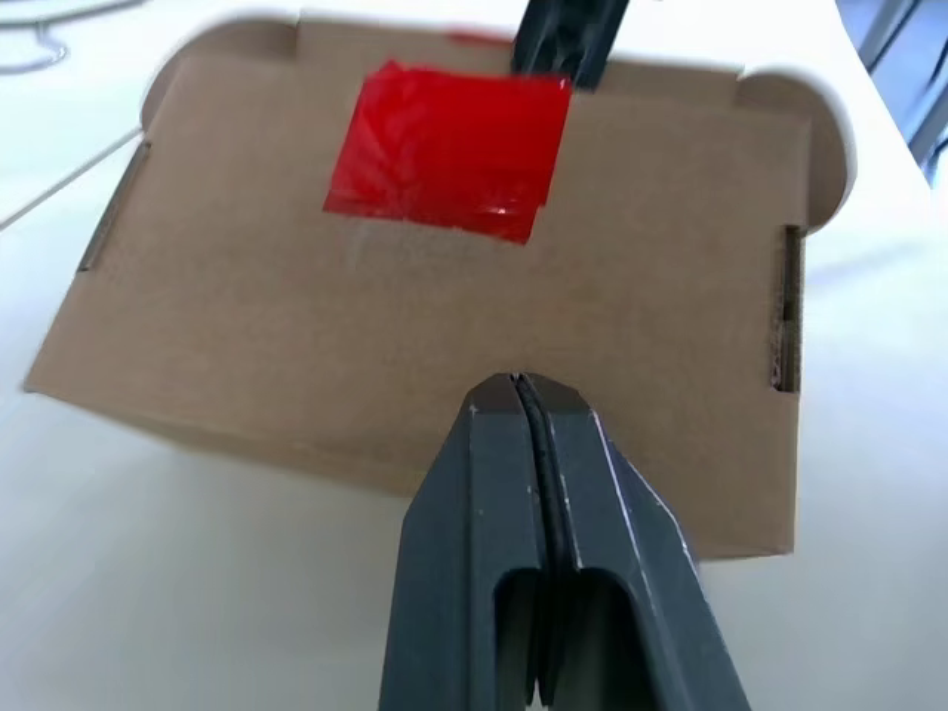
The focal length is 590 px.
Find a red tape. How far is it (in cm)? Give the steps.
Position in the image: (448, 148)
Opposite edges: (349, 129), (555, 163)
Apparent span = sqrt((555 - 349)^2 + (163 - 129)^2) = 209 px
Real span ≈ 4.3 cm
Depth = focal length * real span / apparent span = 590 * 4.3 / 209 = 12.1 cm
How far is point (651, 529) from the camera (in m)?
0.061
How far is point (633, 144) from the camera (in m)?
0.115
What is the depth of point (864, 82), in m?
0.377
